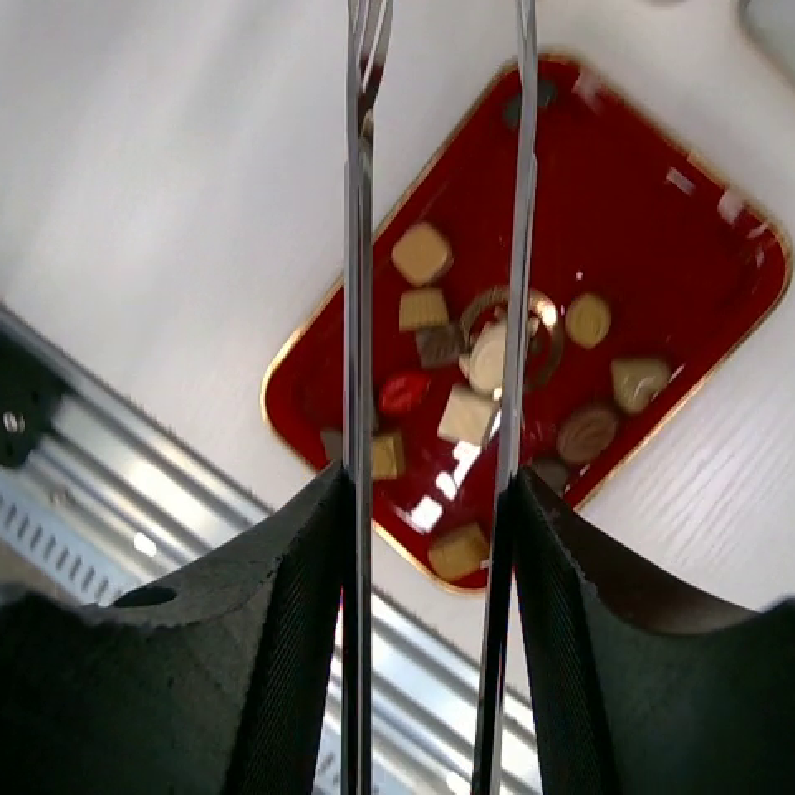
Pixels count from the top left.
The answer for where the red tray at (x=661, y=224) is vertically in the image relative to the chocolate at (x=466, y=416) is up.
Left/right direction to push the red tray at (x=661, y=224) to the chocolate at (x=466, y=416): left.
